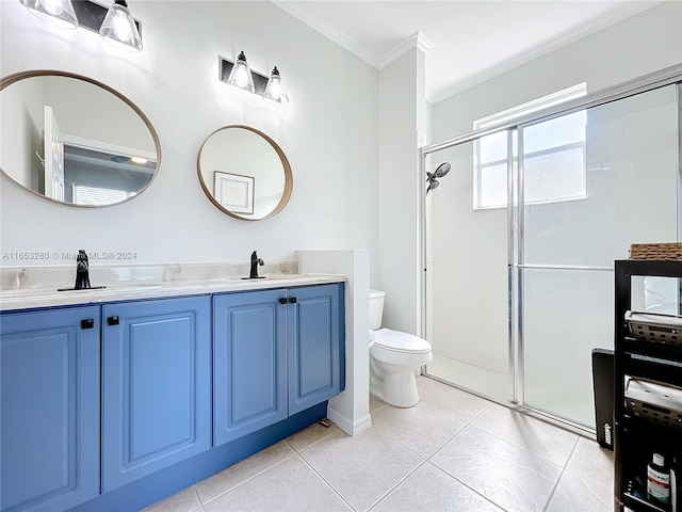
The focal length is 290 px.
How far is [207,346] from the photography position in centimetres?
122

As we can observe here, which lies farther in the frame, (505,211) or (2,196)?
(505,211)

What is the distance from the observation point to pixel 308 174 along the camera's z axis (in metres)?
2.13

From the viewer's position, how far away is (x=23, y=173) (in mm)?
1187

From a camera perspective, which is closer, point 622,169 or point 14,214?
point 14,214

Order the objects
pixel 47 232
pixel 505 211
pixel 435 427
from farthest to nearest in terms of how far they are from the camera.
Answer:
1. pixel 505 211
2. pixel 435 427
3. pixel 47 232

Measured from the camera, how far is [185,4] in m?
1.58

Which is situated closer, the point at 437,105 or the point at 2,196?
the point at 2,196

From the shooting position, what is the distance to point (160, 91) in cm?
151

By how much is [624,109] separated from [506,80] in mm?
1231

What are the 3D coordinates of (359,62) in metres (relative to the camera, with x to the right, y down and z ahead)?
(0.16, -1.67, 2.47)

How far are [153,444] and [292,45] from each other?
245 centimetres

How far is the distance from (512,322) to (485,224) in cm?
83

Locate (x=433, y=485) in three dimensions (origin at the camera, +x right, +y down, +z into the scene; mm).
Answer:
(407, 1015, 1267)

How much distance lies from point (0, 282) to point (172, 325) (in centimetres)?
70

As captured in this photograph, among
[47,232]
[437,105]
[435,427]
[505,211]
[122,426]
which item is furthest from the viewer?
[437,105]

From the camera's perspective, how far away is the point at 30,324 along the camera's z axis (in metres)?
0.88

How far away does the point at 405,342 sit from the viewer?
197 cm

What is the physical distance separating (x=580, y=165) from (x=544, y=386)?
1.52 metres

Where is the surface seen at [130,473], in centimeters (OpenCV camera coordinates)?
(-77, 79, 105)

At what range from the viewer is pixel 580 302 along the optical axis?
197cm

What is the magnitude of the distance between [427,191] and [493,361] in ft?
5.11

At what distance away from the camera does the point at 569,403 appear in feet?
6.24
